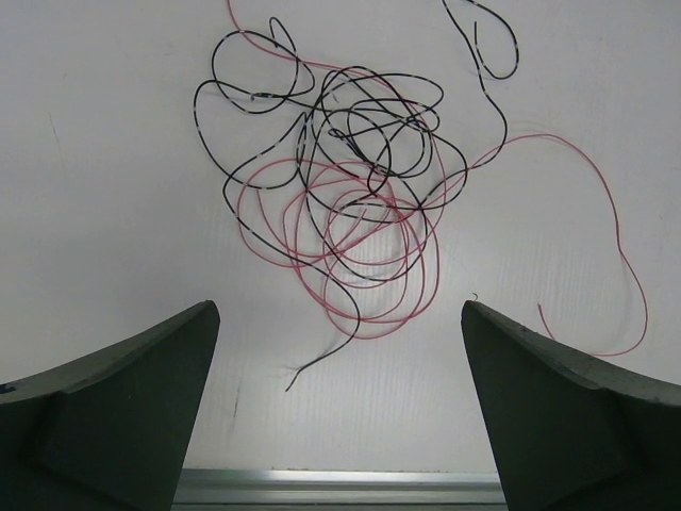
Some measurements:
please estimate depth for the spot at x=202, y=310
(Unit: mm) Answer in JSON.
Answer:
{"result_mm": 135}
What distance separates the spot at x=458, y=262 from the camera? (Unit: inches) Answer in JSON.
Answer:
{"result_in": 12.6}
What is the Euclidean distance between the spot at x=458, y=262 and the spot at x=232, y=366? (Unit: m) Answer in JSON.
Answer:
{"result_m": 0.183}
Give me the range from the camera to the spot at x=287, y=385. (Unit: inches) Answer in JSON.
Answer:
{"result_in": 11.8}
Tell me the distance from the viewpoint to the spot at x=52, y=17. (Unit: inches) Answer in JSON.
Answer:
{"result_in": 10.2}
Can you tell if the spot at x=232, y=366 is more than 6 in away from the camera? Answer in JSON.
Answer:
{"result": true}
